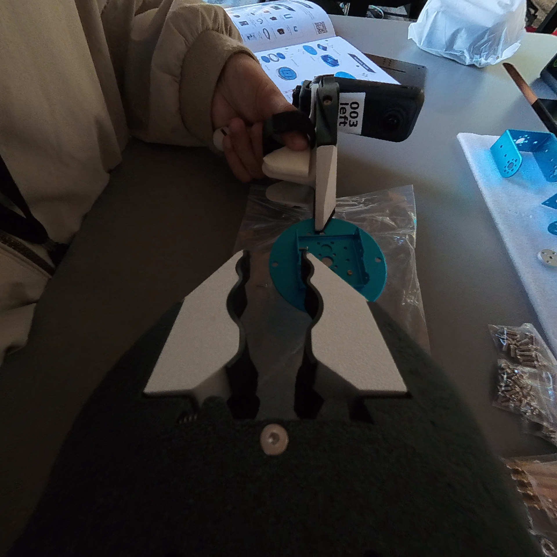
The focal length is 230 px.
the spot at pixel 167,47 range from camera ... 22.6 cm
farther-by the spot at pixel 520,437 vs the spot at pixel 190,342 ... 9.3 cm
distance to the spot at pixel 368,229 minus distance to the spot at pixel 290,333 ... 4.5 cm
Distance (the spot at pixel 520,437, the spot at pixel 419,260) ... 15.1 cm
